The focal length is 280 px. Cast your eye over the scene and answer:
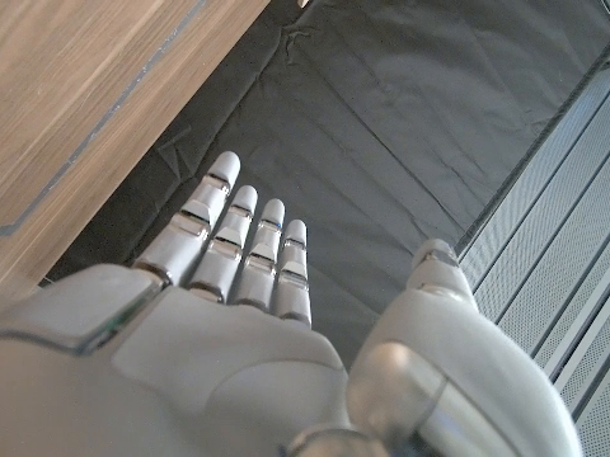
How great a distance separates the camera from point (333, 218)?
78.7cm

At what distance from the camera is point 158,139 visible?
63.6cm

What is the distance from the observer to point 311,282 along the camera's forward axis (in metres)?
0.787

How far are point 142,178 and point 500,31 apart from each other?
3.465ft

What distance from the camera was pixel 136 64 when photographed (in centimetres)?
36.1

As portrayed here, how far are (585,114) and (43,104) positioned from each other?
7.763 feet

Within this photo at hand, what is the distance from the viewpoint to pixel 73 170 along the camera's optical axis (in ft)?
1.288

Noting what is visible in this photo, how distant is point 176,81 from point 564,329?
1.588 metres

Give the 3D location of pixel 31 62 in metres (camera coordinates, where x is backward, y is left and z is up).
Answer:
(-0.225, 0.230, 0.128)

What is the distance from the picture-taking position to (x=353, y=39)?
29.65 inches

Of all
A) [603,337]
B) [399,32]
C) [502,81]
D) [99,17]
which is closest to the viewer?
[99,17]

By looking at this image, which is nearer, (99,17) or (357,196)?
(99,17)

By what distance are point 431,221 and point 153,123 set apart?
30.61 inches

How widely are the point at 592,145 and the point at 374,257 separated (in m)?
1.619

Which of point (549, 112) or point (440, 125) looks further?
point (549, 112)

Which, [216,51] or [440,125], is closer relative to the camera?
[216,51]

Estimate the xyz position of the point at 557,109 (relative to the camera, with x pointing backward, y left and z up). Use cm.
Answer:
(-96.6, -79.3, 34.5)

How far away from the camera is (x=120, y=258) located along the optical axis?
635 millimetres

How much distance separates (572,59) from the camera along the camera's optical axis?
0.963m

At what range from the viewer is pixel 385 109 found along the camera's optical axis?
80.0 centimetres

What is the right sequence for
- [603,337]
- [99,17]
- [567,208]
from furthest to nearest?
[567,208]
[603,337]
[99,17]

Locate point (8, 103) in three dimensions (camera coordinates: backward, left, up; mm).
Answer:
(-230, 257, 100)

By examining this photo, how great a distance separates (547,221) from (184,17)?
182.4 cm
